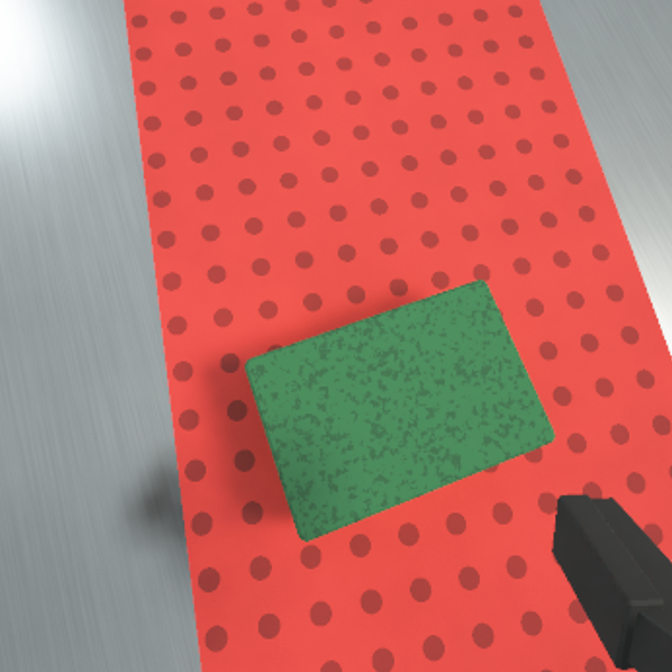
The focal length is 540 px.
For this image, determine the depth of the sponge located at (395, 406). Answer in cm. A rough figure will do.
about 19 centimeters
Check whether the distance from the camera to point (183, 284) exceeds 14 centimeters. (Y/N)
Y
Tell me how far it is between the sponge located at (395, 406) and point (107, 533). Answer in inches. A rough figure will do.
about 5 inches
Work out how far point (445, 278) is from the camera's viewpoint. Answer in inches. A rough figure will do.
about 9 inches
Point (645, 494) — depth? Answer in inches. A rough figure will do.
about 9 inches
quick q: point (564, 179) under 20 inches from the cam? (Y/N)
Y
